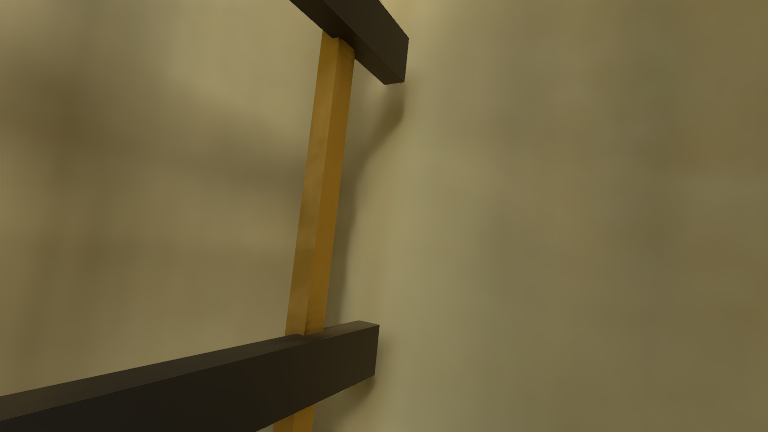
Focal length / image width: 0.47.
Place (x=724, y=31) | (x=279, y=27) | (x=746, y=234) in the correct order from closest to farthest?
(x=746, y=234) → (x=724, y=31) → (x=279, y=27)

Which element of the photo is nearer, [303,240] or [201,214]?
[303,240]

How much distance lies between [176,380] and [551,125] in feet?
1.431

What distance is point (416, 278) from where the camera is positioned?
1.613ft

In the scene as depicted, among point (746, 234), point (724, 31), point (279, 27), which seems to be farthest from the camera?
point (279, 27)

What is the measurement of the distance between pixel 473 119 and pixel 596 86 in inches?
5.51

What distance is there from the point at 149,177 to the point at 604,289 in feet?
1.562

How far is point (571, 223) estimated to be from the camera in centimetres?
41.0

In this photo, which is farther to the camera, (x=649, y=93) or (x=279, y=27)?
(x=279, y=27)

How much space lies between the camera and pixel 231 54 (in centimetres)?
43.9

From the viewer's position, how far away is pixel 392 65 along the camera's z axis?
0.451 meters

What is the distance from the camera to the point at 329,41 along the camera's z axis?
398mm

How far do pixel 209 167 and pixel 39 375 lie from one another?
9.24 inches

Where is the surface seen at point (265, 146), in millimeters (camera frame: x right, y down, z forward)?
(-157, -92, 490)

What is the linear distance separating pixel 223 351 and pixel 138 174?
195mm

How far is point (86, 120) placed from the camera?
1.045 ft

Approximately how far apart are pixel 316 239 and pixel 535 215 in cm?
25.1

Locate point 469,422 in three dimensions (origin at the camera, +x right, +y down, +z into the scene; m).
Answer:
(0.101, 0.243, 0.436)

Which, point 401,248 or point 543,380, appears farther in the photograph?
point 401,248

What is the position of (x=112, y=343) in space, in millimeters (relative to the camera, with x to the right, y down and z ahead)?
(-252, 118, 344)

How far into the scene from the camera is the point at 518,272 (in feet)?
1.411

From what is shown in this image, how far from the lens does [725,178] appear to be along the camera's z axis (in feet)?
1.150

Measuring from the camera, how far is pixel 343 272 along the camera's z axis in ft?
1.804
